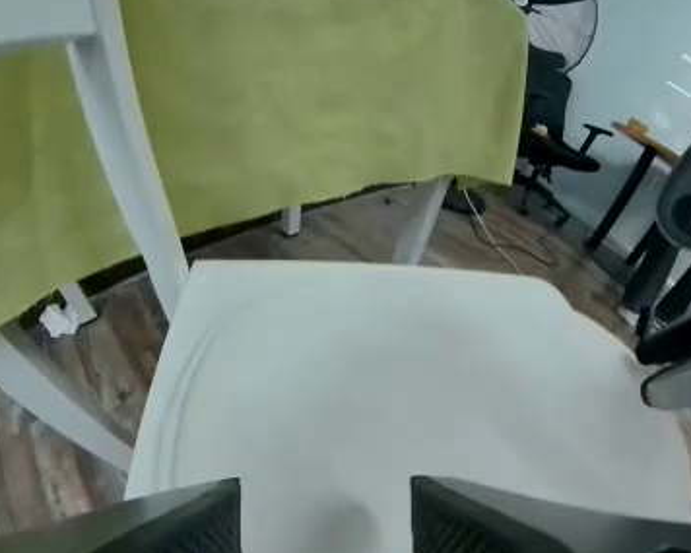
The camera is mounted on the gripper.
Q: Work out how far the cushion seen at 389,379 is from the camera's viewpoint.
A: 7.2 inches
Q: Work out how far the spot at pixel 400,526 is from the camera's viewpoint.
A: 4.4 inches
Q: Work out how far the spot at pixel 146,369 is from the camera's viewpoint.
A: 23.6 inches
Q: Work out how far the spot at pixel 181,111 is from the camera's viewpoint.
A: 7.8 inches
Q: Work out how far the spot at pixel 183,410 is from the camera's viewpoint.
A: 5.5 inches
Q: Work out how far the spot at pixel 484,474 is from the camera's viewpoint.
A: 5.5 inches
